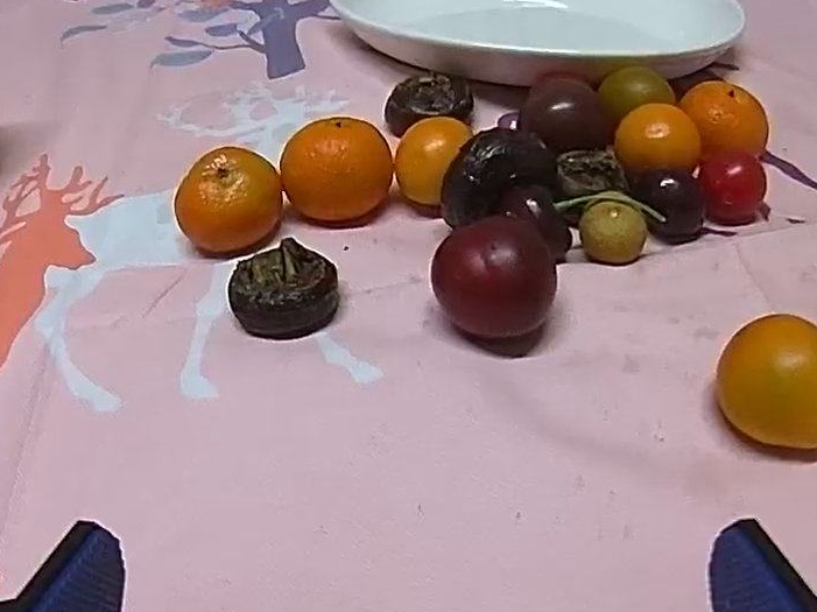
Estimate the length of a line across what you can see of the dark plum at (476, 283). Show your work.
True size: about 3.9 cm
Opposite edges: (431, 283), (557, 283)
Apparent size = 557 - 431 = 126 px
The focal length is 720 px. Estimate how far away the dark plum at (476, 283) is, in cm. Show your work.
Distance = focal length * true size / apparent size = 720 * 3.9 / 126 = 22.3 cm
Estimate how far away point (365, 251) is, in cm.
26.9
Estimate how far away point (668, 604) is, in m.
0.16
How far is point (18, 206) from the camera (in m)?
0.31
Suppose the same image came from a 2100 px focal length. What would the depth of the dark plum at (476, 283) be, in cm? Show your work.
Distance = focal length * true size / apparent size = 2100 * 3.9 / 126 = 65.0 cm
